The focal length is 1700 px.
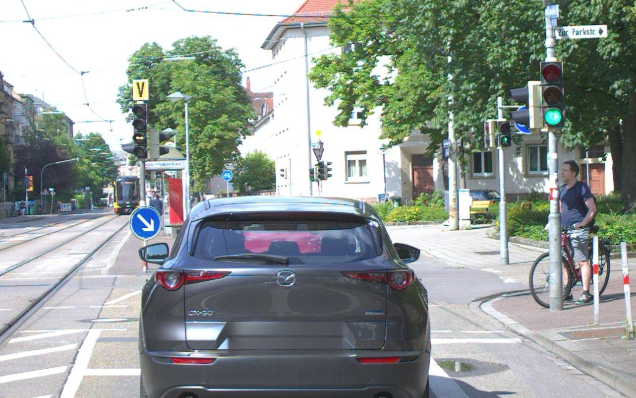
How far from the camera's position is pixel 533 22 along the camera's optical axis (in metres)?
39.6

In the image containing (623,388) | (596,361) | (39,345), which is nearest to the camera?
(623,388)

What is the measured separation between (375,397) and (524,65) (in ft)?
101

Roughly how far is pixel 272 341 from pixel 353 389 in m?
0.55

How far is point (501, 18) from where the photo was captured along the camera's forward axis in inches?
1637

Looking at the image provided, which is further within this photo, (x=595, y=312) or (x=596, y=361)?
(x=595, y=312)

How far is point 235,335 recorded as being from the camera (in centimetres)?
966

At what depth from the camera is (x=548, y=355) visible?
1617cm

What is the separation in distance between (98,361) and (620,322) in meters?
6.36

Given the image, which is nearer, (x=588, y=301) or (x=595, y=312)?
(x=595, y=312)

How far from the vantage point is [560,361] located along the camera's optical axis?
51.7 ft

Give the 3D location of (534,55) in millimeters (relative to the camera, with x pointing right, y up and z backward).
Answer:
(5381, 3541, -42350)

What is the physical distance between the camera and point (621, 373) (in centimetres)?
1396

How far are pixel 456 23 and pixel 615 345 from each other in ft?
83.1

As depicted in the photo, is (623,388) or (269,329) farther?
(623,388)

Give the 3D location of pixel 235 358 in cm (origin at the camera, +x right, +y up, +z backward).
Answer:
(-47, -90, -965)

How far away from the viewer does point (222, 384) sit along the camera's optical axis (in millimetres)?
9625

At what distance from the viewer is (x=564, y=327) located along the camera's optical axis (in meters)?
18.9

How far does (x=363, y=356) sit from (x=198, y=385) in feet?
3.14

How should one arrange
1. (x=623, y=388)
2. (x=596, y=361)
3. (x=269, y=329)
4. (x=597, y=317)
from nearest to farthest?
(x=269, y=329), (x=623, y=388), (x=596, y=361), (x=597, y=317)

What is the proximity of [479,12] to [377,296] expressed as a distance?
31.8 metres

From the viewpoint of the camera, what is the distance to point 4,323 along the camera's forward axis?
779 inches

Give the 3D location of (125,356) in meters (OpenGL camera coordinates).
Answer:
(-1.80, -1.46, -15.86)
